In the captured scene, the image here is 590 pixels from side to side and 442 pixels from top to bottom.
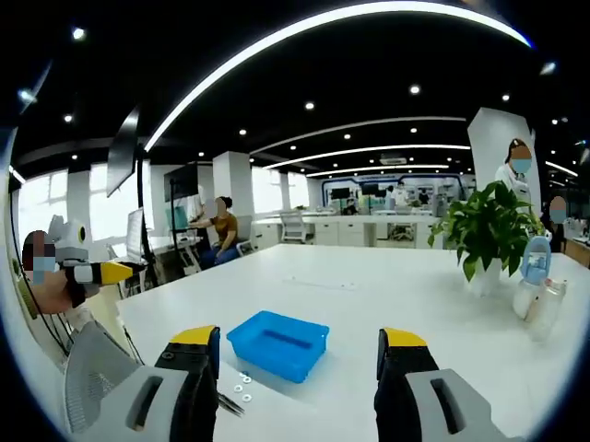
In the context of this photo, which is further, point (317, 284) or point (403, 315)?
point (317, 284)

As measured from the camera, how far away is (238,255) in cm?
228.8

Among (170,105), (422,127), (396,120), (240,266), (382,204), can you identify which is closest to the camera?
(240,266)

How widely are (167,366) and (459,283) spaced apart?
29.87 inches

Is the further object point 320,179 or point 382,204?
point 320,179

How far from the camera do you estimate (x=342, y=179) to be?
18.466 feet

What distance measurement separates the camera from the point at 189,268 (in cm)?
224.5

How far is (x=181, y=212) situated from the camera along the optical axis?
1.715 m

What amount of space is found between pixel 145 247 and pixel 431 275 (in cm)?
130.4

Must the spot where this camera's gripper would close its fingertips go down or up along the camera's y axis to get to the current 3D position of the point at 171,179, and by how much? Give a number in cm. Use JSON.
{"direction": "up", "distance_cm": 65.7}

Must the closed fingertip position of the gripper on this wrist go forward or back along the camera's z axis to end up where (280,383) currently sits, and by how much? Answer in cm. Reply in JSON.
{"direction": "forward", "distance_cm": 12.9}

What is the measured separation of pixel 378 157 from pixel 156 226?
6115 mm

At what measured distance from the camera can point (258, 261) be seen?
1.019m

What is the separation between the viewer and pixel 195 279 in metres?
0.773

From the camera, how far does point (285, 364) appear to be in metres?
0.253

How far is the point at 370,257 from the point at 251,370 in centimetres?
79.0

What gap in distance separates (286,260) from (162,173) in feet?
14.060

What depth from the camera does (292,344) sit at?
0.355 m

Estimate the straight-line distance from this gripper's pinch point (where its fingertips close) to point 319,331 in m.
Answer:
0.250

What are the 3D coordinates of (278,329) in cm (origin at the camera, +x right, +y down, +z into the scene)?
(-4.1, 20.7, 39.2)

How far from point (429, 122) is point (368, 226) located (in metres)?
2.774

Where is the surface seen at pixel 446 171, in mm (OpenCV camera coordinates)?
(4309, -1846, 4187)

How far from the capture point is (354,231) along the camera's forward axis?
8.913ft

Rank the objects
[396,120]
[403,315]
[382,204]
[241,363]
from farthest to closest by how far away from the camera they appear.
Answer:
[382,204] > [396,120] > [403,315] > [241,363]

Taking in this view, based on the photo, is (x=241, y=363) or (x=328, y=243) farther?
(x=328, y=243)

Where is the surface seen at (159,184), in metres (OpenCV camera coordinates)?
(-3.167, -1.161, 3.510)

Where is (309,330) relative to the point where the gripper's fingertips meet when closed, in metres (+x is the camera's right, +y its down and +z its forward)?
(0.019, 0.126, 0.226)
